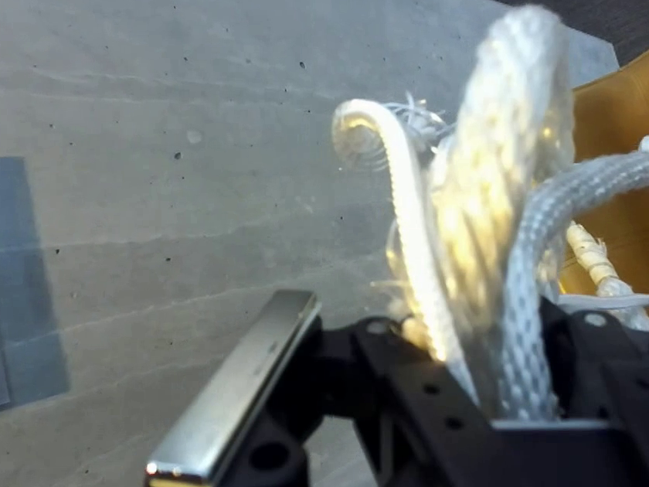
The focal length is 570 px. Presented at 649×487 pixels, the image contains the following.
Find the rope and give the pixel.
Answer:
(480, 215)

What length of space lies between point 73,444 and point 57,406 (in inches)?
1.09

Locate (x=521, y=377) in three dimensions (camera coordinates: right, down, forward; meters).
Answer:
(0.043, 0.030, 0.122)

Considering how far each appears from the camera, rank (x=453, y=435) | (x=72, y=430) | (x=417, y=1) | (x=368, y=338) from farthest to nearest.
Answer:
(x=417, y=1), (x=72, y=430), (x=368, y=338), (x=453, y=435)

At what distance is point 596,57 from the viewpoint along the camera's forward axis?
1.151m

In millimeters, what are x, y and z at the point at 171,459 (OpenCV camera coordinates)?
(-23, 33, 89)

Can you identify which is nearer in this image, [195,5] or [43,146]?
[43,146]

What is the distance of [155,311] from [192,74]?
21.9 cm

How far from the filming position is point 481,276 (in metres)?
0.130

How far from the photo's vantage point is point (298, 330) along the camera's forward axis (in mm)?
128

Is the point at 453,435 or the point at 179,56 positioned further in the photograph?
the point at 179,56

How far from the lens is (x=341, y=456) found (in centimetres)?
51.7

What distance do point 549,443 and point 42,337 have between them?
1.279ft

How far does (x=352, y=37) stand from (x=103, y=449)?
20.18 inches

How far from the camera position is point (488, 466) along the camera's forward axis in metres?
0.075

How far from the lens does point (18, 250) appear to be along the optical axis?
0.409 meters

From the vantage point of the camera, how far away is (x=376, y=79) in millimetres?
692

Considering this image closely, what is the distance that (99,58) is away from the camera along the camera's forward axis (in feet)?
1.572
